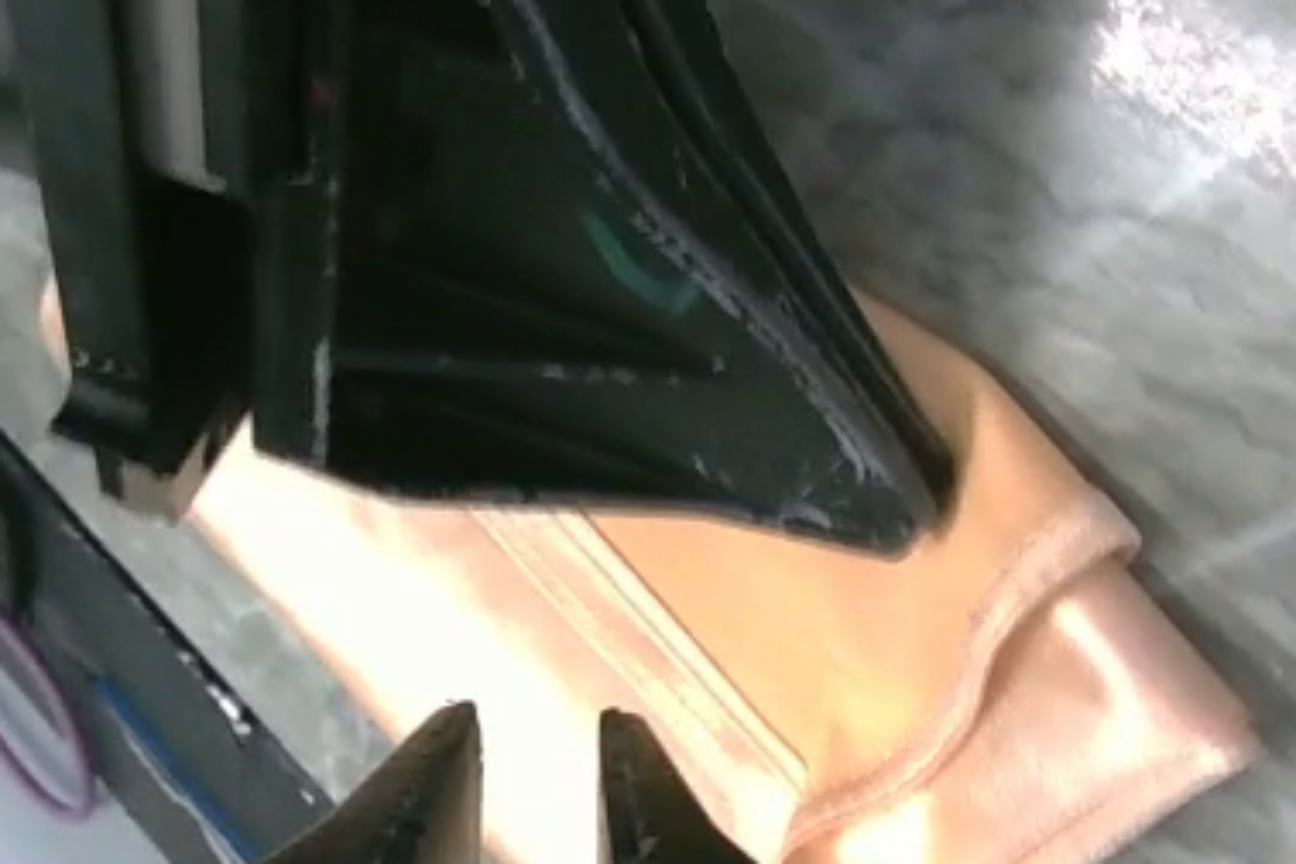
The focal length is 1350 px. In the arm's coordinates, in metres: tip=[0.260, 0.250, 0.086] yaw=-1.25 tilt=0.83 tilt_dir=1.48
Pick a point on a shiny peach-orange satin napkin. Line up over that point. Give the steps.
Shiny peach-orange satin napkin: at (941, 728)
Spot straight below the gripper: (831, 557)
Offset right in the picture ≈ 0.017 m
Offset up in the picture ≈ -0.022 m
Picture right, in the arm's axes = (cos(yaw), sin(yaw)) = (cos(-1.25), sin(-1.25)) = (0.315, -0.949)
Picture up, in the arm's axes = (-sin(yaw), cos(yaw)) = (0.949, 0.315)
Move = offset right * picture right + offset up * picture up = 0.017 * (0.315, -0.949) + (-0.022) * (0.949, 0.315) = (-0.016, -0.023) m
Target = tip + move = (0.260, 0.250) + (-0.016, -0.023) = (0.244, 0.227) m
Distance to move = sqrt((-0.016)^2 + (-0.023)^2) = 0.028 m
Lined up already (within 0.02 m)? 0.028 >= 0.02, so no
